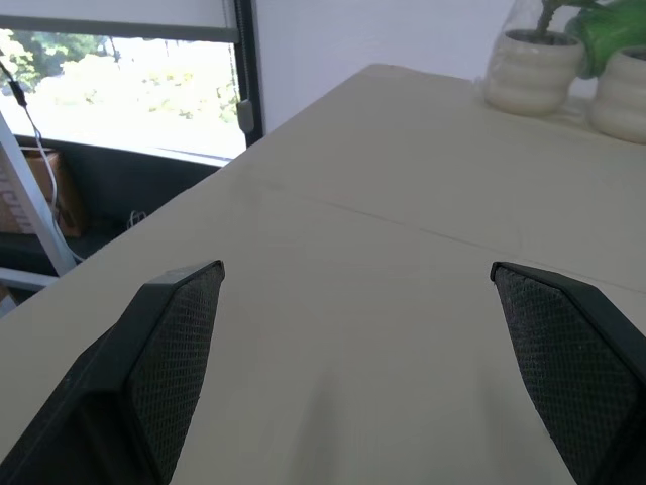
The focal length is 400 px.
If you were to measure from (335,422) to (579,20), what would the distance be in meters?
0.505

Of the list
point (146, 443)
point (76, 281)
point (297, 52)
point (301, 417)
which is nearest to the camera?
point (146, 443)

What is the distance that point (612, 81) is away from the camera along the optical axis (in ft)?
1.402

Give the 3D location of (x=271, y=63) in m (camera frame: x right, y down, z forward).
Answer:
(-0.115, -0.404, 0.885)

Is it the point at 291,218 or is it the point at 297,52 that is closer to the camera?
the point at 291,218

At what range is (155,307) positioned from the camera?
0.232 feet

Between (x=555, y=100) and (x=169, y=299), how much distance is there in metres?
0.529

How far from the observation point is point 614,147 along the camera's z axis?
1.445 feet

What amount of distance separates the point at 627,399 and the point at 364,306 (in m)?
0.174

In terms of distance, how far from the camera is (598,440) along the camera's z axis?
64mm

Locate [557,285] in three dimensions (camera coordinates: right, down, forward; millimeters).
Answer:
(46, 8, 78)

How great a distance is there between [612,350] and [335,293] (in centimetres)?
18.4

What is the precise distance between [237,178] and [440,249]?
186 millimetres

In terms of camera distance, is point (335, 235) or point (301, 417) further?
point (335, 235)

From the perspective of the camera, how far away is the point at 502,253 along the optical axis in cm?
28.2

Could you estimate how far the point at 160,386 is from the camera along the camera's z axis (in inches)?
2.62

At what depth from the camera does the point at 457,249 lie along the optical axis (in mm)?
285

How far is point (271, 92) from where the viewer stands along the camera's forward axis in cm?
92.7

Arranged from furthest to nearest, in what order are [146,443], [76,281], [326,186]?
[326,186]
[76,281]
[146,443]

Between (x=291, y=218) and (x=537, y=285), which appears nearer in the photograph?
(x=537, y=285)

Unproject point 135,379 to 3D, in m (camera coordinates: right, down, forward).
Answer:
(-0.028, 0.020, 0.059)

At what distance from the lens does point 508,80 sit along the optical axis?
18.73 inches

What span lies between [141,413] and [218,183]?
30.6 centimetres
